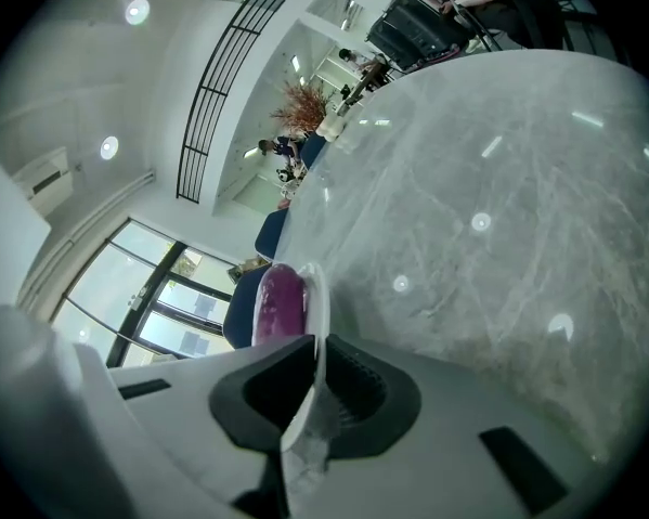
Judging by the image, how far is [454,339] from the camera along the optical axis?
6.4 cm

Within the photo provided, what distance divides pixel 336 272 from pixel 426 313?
0.370 ft

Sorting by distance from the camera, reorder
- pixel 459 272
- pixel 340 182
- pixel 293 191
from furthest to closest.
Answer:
1. pixel 293 191
2. pixel 340 182
3. pixel 459 272

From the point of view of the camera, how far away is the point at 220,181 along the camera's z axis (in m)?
3.709

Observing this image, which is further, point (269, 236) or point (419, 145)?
point (269, 236)

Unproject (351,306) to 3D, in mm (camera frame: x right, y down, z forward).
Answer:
(24, 41, 141)

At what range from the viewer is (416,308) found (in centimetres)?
9.0

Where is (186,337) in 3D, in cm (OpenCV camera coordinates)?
(-280.5, 161.3, 255.6)

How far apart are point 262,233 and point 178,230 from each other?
4468mm

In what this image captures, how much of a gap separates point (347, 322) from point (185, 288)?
441.7 centimetres

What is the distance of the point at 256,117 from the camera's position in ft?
10.725

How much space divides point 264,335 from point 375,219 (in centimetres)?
15.4

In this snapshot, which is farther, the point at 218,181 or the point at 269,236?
the point at 218,181

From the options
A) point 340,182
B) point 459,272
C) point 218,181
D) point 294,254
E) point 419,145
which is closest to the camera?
point 459,272

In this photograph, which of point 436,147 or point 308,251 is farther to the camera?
point 308,251

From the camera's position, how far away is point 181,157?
3020 millimetres

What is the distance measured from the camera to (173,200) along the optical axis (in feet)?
12.026

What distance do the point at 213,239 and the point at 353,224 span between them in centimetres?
491.7

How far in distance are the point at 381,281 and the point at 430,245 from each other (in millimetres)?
45

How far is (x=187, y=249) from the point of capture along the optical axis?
11.803 ft

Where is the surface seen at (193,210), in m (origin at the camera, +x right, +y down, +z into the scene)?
(-3.904, -1.454, 3.973)

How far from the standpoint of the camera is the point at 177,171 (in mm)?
3232

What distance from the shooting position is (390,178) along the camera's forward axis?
0.161 m
